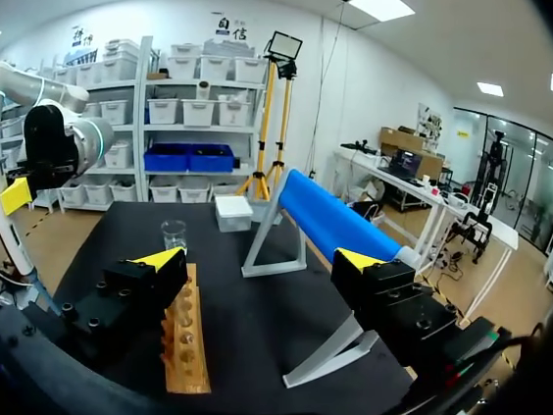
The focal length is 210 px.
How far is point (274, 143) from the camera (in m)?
2.476
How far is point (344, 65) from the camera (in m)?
2.422
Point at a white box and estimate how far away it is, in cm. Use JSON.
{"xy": [233, 211], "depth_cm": 62.7}
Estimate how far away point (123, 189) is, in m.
1.730
